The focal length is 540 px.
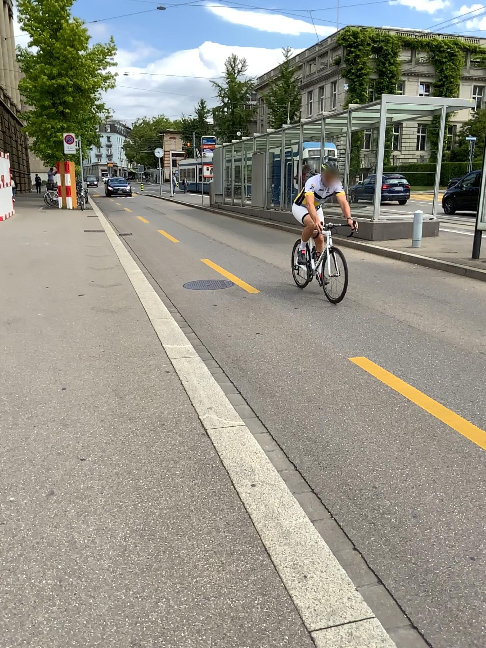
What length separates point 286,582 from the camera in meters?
1.93

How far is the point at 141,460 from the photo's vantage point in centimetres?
272

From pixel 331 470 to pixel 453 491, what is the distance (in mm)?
602

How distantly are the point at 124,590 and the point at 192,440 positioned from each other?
45.0 inches

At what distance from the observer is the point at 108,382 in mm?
3744

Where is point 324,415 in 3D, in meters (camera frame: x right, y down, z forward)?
(0.52, 0.61, 3.51)

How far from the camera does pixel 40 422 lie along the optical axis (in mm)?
3102

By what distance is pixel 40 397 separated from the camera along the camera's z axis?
11.3ft

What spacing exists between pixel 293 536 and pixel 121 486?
2.74 ft

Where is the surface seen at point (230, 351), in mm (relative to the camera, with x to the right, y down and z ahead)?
(-120, 262, 4738)

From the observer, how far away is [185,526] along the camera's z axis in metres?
2.22

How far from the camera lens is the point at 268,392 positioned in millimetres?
3910

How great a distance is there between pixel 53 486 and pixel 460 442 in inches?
86.4

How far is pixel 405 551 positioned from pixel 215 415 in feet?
4.61

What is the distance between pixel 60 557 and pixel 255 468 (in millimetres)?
1029

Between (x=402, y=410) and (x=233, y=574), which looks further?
(x=402, y=410)

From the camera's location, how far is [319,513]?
2498 millimetres

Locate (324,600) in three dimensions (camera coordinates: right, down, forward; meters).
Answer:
(0.28, 0.96, 1.85)

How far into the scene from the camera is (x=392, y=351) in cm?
471
